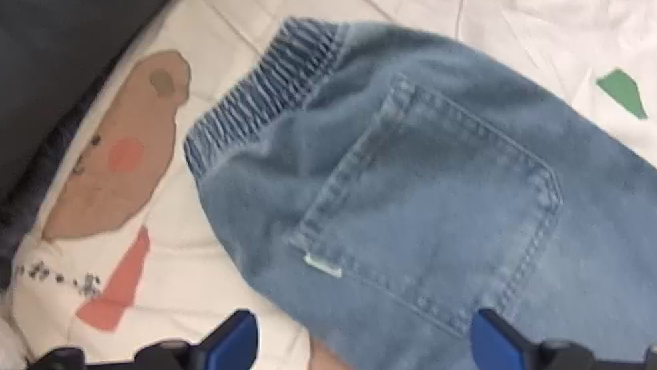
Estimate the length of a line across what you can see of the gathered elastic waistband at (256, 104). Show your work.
Physical size ≈ 14.6 cm
Opposite edges: (194, 175), (328, 23)
Size in pixels = sqrt((328 - 194)^2 + (175 - 23)^2) = 203 px
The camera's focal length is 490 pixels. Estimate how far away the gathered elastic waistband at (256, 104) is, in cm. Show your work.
Distance from the camera = focal length * physical size / size in pixels = 490 * 14.6 / 203 = 35.2 cm
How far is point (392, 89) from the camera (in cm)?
33.9
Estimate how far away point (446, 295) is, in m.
0.32
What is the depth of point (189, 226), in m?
0.37
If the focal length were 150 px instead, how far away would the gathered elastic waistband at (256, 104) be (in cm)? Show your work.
Distance from the camera = focal length * physical size / size in pixels = 150 * 14.6 / 203 = 10.8 cm
